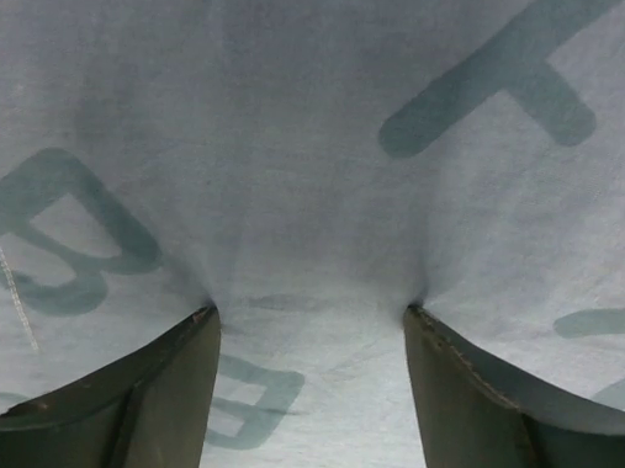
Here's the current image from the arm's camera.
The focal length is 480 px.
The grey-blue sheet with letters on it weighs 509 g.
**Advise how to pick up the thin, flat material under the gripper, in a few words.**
Pinch a fold and lift gently.

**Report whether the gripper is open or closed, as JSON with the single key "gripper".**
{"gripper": "open"}

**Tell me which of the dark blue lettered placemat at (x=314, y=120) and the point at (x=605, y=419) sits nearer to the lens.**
the point at (x=605, y=419)

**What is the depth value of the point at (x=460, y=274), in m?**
about 0.124 m

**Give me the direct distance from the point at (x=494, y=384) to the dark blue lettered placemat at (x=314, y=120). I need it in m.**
about 0.061 m

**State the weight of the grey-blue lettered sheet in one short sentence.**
The grey-blue lettered sheet weighs 509 g.

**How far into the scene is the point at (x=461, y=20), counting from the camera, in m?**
about 0.086 m

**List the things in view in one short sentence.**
A grey-blue cloth-like surface printed with darker letters, a thin pale line at the left, and two dark gripper fingers are in view.

